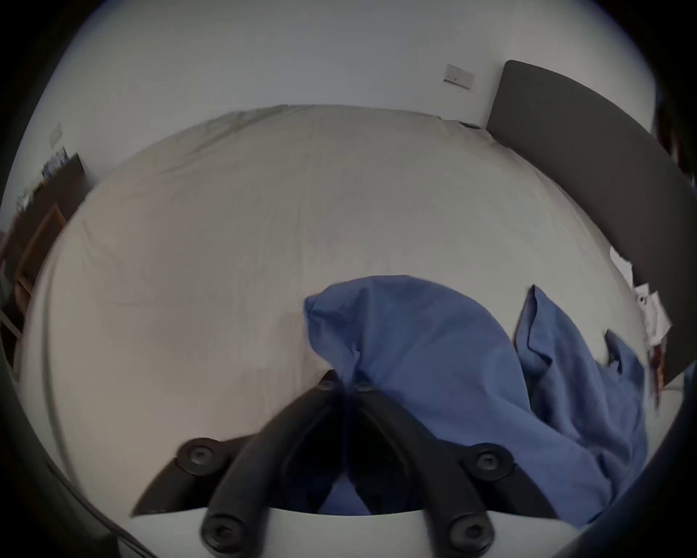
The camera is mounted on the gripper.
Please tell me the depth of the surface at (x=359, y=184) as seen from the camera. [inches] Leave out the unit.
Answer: 9.2
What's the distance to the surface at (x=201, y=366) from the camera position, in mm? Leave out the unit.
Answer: 105
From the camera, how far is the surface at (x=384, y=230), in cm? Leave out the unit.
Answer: 18.8
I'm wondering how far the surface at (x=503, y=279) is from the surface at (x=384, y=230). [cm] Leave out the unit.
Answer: 12.7
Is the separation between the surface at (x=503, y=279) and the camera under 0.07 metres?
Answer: nope
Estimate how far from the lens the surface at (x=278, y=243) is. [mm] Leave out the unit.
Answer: 169
